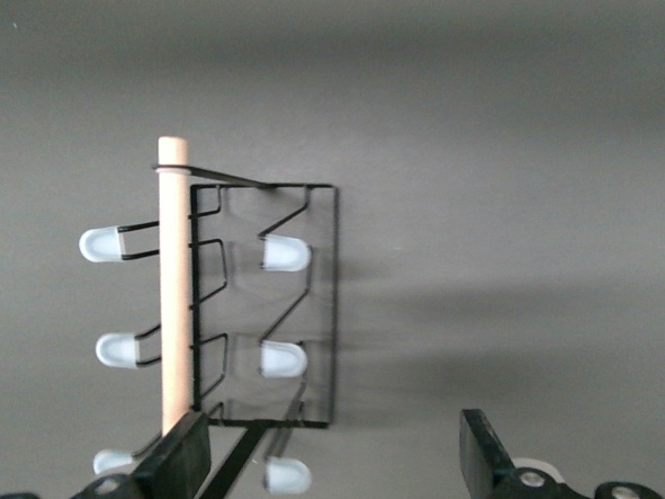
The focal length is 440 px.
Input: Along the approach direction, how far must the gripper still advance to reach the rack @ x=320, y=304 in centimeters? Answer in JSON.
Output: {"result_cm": 24.3}
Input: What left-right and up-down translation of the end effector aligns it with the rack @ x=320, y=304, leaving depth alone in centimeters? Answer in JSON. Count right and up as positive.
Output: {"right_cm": -3.0, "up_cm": 1.4}
